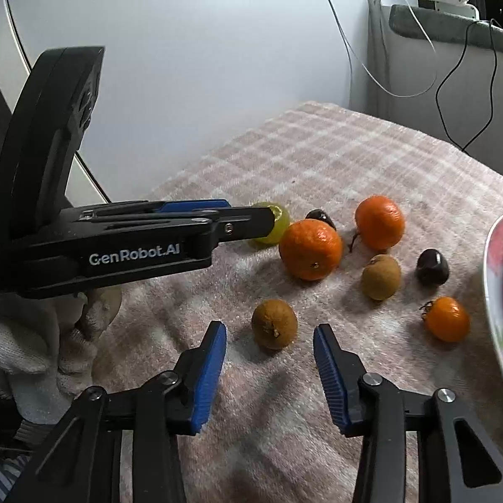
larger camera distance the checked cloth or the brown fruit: the checked cloth
